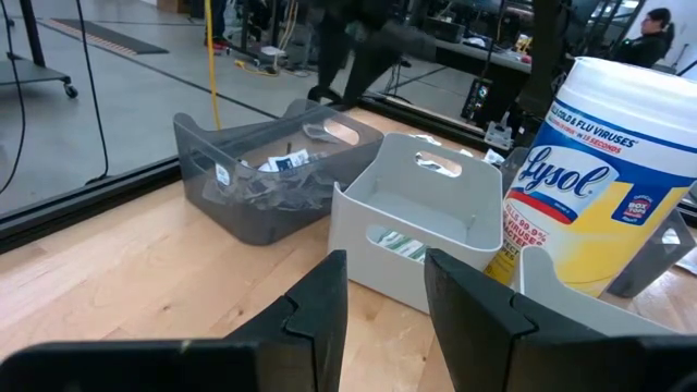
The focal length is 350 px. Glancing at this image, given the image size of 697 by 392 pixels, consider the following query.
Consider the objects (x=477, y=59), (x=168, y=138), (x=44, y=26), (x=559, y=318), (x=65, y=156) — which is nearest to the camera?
(x=559, y=318)

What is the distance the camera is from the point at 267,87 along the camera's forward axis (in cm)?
329.4

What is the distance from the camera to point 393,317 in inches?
11.15

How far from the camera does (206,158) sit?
0.299 metres

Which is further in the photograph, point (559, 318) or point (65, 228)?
point (65, 228)

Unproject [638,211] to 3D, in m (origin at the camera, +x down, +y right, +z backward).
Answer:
(0.009, 0.201, -0.244)

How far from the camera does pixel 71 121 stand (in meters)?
2.007

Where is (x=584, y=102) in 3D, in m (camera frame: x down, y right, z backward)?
(-0.067, 0.162, -0.243)

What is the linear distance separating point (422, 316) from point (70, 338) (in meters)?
0.242

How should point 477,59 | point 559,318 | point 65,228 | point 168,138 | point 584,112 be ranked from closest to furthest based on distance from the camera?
point 559,318 < point 584,112 < point 65,228 < point 477,59 < point 168,138

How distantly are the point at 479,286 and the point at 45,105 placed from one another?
9.236 ft

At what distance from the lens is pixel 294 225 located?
339mm

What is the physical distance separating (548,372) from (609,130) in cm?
24.5

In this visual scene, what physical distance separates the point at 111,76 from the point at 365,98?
9.022 ft

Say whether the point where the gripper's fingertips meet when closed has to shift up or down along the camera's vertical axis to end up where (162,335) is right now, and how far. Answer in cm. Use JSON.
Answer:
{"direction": "down", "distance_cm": 6.9}

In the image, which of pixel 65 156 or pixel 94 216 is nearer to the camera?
pixel 94 216

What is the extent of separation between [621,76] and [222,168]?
293 millimetres

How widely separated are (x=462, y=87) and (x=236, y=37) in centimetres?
272.5

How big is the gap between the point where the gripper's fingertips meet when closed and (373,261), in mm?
181

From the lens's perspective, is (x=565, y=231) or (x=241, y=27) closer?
(x=565, y=231)

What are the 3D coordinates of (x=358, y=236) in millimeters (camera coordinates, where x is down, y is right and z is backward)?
(30, 6, -282)

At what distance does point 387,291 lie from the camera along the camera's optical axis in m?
0.296

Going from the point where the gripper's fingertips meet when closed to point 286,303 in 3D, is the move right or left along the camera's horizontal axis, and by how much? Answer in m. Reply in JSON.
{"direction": "left", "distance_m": 0.023}

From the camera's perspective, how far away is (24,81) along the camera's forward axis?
1.949 m

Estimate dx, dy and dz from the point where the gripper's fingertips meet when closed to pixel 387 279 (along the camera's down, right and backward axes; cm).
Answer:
(4.7, 1.9, -18.1)

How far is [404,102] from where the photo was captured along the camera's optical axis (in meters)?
0.824

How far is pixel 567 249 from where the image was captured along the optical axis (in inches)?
10.64
